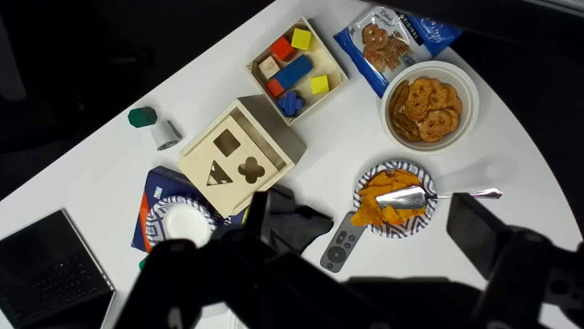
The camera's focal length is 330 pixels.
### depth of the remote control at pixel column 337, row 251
70.1 cm

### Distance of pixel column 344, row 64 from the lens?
60.3 cm

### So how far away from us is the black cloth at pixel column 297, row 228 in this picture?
66.0 cm

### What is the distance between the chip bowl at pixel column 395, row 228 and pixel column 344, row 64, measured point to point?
32.3 cm

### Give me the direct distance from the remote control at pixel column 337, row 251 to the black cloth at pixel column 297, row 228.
10.9 cm

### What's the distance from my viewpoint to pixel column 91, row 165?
75.3 cm

